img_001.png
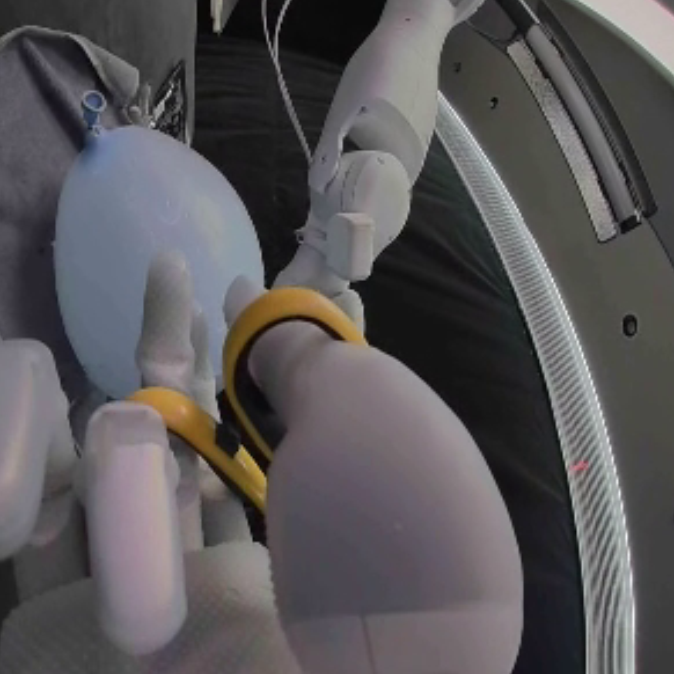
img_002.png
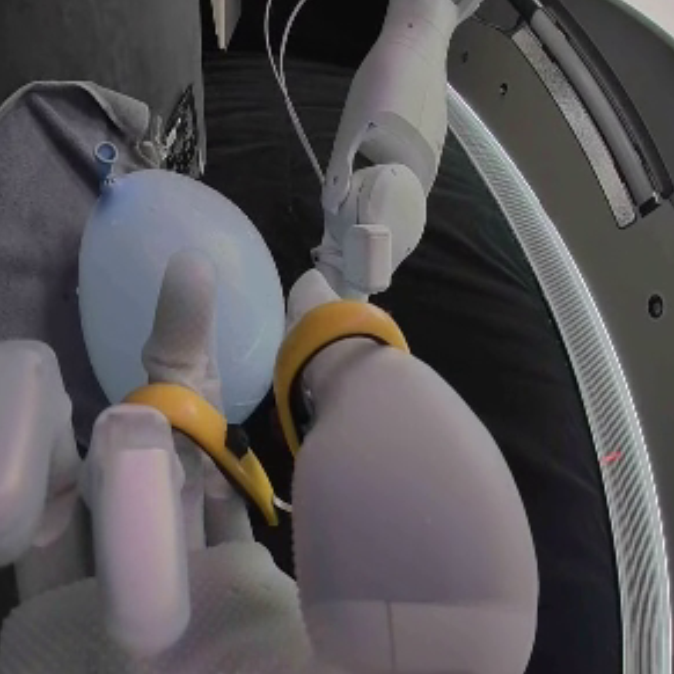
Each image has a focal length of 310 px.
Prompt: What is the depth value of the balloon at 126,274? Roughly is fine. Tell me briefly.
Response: Approximately 154 mm.

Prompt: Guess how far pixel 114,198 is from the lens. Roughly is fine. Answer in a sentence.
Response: Pixel 114,198 sits about 153 mm away.

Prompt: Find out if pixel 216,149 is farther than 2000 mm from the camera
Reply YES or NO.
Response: NO.

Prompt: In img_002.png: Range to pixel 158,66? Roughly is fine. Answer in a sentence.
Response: The camera is 332 mm from pixel 158,66.

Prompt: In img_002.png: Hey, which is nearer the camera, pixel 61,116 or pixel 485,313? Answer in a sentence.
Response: Pixel 61,116 is nearer the lens.

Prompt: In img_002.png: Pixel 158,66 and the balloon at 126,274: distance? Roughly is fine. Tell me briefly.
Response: 347 mm or so.

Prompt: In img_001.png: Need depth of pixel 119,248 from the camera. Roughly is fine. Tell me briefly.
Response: 149 mm from the camera.

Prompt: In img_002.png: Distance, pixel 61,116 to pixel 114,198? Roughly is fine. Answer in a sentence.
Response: They're about 78 mm apart.

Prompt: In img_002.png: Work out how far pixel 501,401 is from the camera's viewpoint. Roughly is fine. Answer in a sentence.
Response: It's about 1093 mm away.

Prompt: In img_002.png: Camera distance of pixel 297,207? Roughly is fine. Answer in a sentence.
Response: The camera is 1231 mm from pixel 297,207.

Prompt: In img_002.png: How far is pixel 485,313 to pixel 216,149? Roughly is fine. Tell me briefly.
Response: Best guess: 1318 mm.

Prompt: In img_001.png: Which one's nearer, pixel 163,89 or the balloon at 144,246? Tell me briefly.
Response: The balloon at 144,246, by the look of it.

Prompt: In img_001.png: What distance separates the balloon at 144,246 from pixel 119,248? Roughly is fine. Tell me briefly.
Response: Close to 16 mm.

